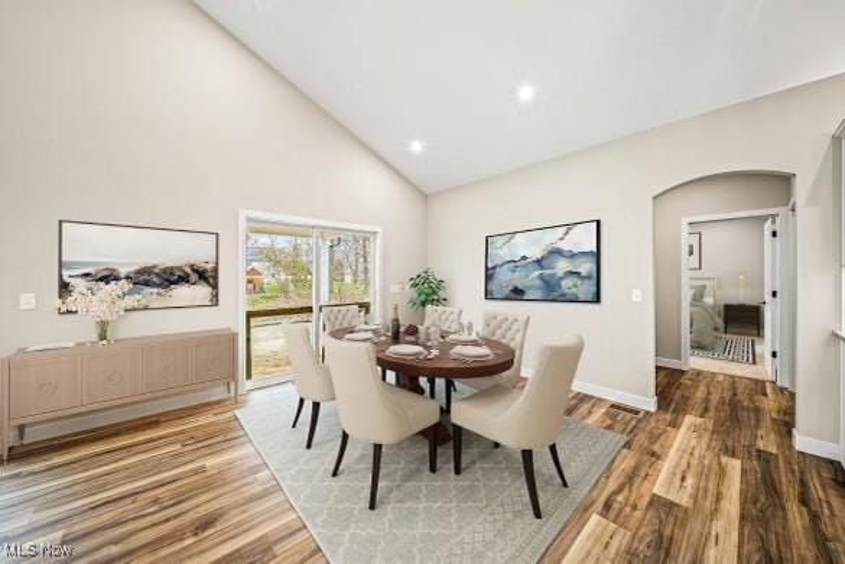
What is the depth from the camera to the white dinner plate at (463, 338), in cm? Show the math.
Edge pixels: (447, 338), (479, 339)
True size across the view: about 28.3 cm
Size in the image = sqrt((479 - 447)^2 + (339 - 338)^2) = 32 px
Focal length: about 310 px
Depth = focal length * true size / size in the image = 310 * 28.3 / 32 = 274.2 cm
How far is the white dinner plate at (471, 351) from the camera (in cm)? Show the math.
Edge pixels: (450, 351), (492, 353)
True size across the view: about 31.0 cm
Size in the image = sqrt((492 - 450)^2 + (353 - 351)^2) = 42 px
Depth = focal length * true size / size in the image = 310 * 31.0 / 42 = 228.8 cm
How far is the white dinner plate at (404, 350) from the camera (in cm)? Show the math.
Edge pixels: (386, 351), (427, 351)
True size across the view: about 30.9 cm
Size in the image = 427 - 386 = 41 px
Depth = focal length * true size / size in the image = 310 * 30.9 / 41 = 233.6 cm
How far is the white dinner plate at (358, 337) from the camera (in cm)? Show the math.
Edge pixels: (343, 336), (375, 336)
True size across the view: about 28.7 cm
Size in the image = 375 - 343 = 32 px
Depth = focal length * true size / size in the image = 310 * 28.7 / 32 = 278.0 cm
